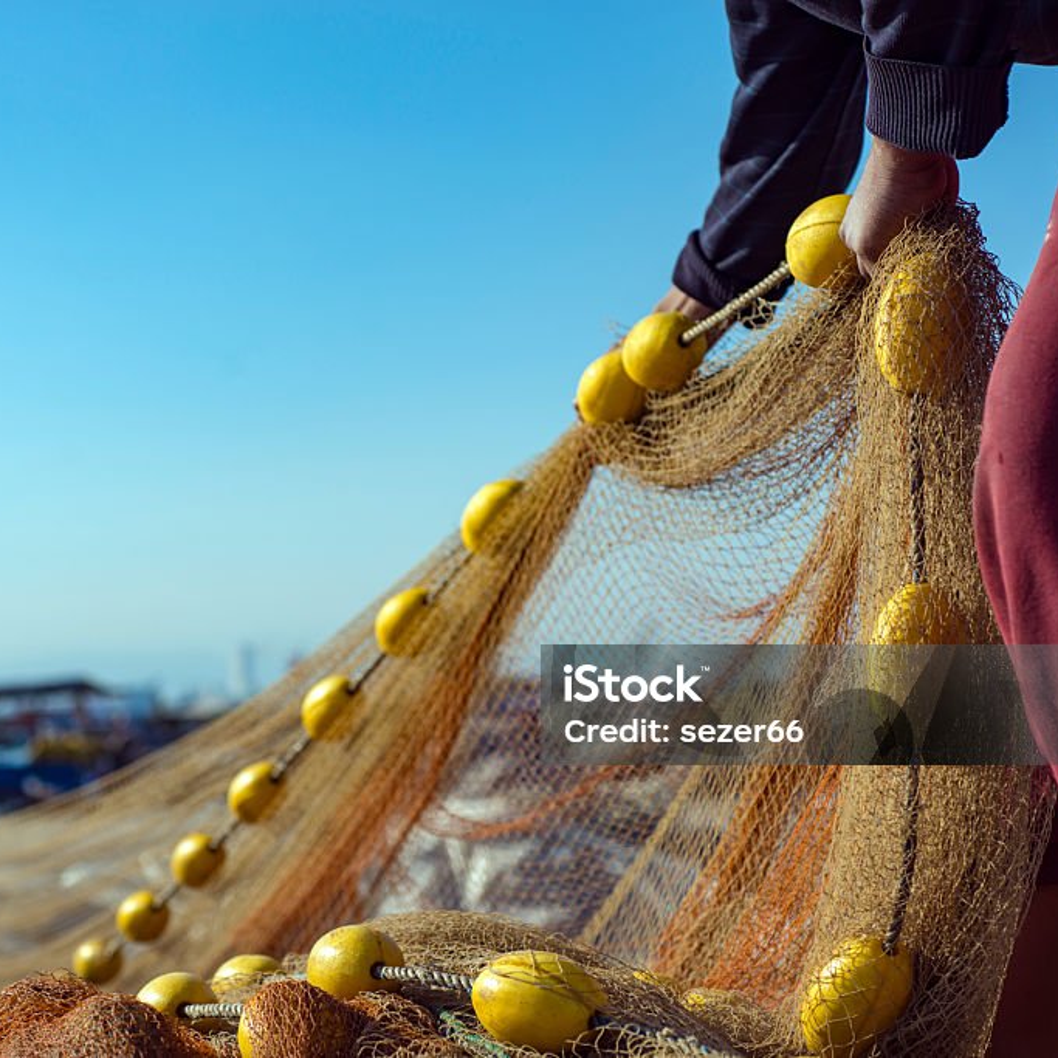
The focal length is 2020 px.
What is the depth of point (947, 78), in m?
1.312
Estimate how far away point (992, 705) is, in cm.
140.9
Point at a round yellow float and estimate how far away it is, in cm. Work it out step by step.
Pixel: (919, 326)
Endpoints: (916, 392), (924, 254)
Size in the image = √((924 - 916)² + (392 - 254)²) = 138 px
Actual size ≈ 10.0 cm
Depth = focal length × actual size / size in the image = 2020 × 10.0 / 138 = 146.4 cm
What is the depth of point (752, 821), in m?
1.719
